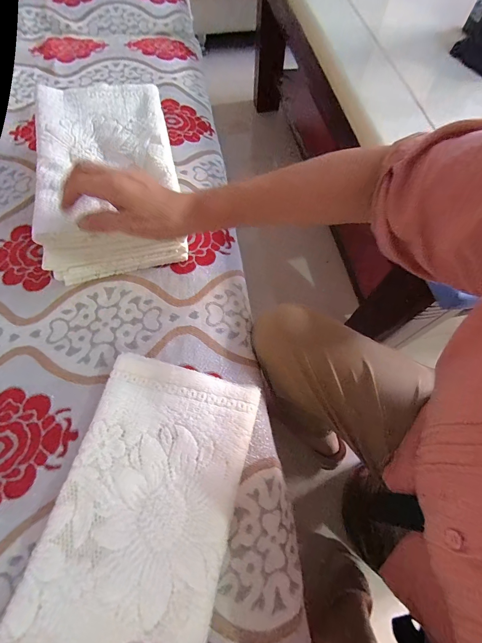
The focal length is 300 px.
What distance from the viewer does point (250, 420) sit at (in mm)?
361

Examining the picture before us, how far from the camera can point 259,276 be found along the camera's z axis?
3.546ft

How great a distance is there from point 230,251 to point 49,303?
0.291 metres

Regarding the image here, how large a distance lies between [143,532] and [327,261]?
2.952ft

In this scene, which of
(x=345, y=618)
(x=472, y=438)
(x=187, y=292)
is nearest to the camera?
(x=472, y=438)

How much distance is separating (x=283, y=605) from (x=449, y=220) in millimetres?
412

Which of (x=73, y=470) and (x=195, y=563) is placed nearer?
(x=195, y=563)

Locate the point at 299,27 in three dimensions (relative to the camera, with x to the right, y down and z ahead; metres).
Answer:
(0.136, -0.687, 0.693)

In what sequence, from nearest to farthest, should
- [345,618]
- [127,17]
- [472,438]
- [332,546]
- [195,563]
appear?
[472,438]
[195,563]
[345,618]
[332,546]
[127,17]

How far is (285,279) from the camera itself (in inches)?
42.28

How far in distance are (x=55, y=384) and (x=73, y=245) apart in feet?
0.608

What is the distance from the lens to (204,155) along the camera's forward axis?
1.955 feet

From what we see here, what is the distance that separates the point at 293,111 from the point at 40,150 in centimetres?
107.9

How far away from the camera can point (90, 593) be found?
0.923 ft

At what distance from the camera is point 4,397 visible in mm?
383

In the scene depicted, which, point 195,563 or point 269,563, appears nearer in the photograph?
point 195,563

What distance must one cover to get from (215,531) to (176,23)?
114.2 cm

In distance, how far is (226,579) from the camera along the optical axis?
1.032 ft

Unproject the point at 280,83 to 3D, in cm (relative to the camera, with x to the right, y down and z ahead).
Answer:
(15.5, -93.8, 116.8)

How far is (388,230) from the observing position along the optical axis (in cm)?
29.8

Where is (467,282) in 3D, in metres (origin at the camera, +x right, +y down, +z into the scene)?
(0.199, -0.034, 0.261)

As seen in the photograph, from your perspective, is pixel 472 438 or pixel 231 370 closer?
pixel 472 438

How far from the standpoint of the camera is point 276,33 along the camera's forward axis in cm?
99.5
